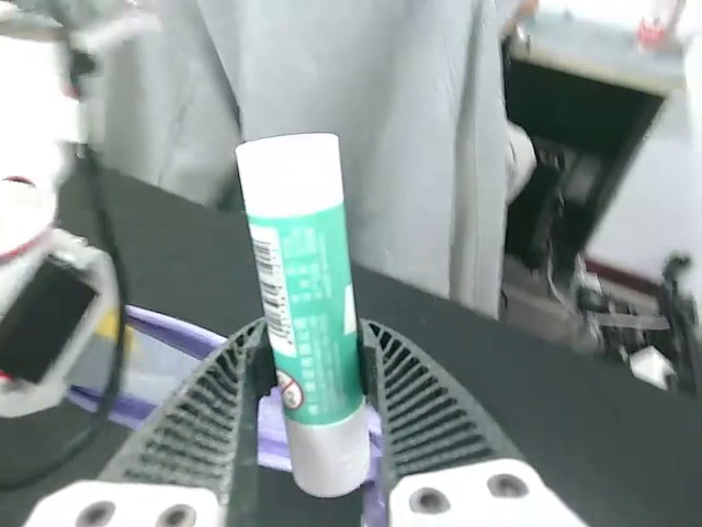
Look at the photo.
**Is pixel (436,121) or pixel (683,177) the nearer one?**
pixel (436,121)

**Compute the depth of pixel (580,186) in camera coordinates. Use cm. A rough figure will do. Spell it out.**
one hundred forty-five centimetres

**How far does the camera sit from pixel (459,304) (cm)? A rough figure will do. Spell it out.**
forty-six centimetres

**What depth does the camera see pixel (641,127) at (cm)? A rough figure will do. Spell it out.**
one hundred thirty-one centimetres

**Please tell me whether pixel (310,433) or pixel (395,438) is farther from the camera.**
pixel (310,433)

